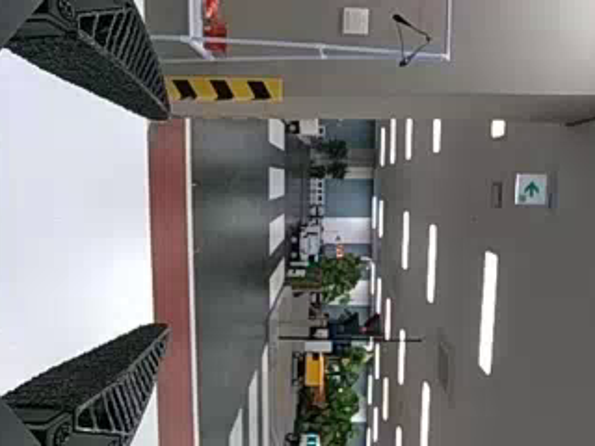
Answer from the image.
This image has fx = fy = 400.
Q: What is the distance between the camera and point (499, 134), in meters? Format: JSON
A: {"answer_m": 3.760}
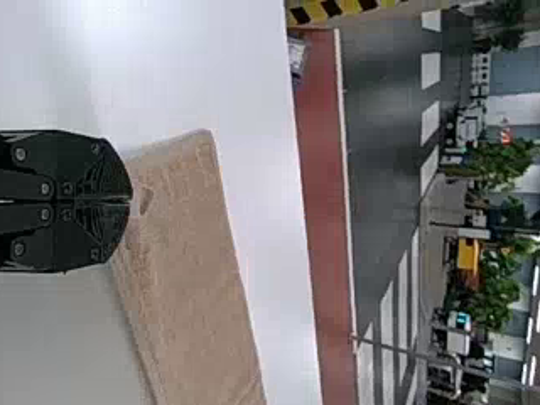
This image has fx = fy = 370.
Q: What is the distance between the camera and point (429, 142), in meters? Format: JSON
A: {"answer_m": 6.888}
